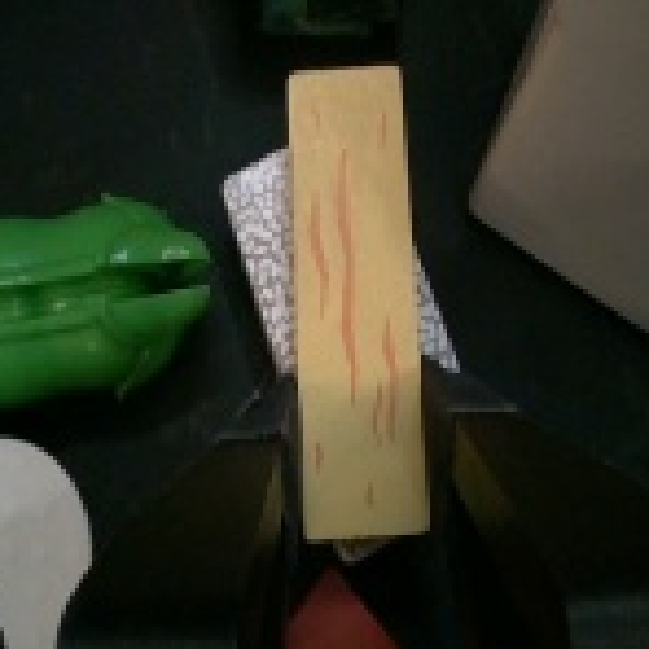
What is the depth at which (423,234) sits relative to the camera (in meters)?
0.175

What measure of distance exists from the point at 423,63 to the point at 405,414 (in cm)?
8.2

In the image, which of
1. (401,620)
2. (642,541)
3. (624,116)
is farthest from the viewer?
(401,620)

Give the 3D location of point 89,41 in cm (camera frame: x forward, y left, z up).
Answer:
(18.0, 6.1, 5.5)

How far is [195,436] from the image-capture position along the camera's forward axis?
16.0 cm

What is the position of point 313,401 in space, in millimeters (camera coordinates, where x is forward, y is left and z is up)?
(137, 2, -11)

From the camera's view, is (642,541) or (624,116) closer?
(642,541)

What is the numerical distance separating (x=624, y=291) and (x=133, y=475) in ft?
0.391

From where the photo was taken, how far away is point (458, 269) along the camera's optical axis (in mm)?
173

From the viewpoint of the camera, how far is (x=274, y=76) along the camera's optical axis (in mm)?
181

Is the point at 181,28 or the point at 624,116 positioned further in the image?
the point at 181,28

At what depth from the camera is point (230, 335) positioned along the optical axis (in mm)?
165

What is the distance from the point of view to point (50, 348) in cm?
13.5

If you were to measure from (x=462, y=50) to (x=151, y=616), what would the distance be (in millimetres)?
149

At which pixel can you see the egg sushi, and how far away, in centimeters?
(348, 247), 14.1 centimeters

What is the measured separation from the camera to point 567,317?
0.567 ft

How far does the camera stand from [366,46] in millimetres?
185

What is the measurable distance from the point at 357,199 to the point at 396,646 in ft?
0.238
